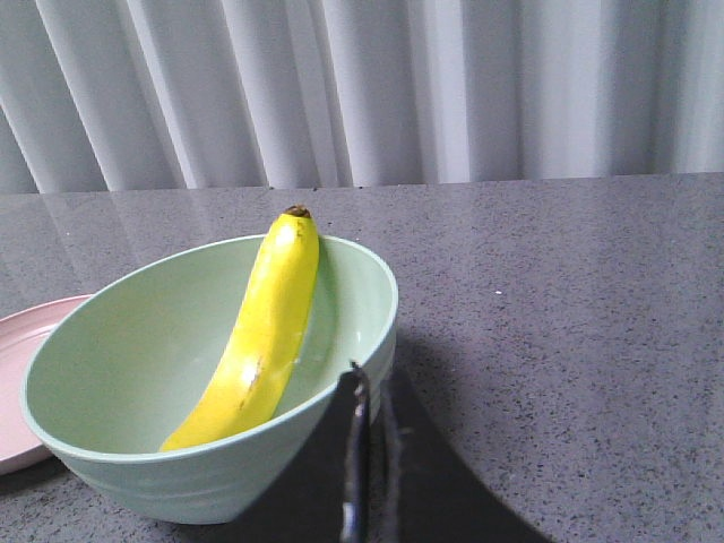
[INFO] range to the spot at (x=45, y=104): 869mm.
[INFO] green bowl pixel: (x=203, y=453)
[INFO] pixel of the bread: Not in frame.
[INFO] the spot at (x=149, y=321) camera range: 369mm.
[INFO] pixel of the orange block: No orange block visible.
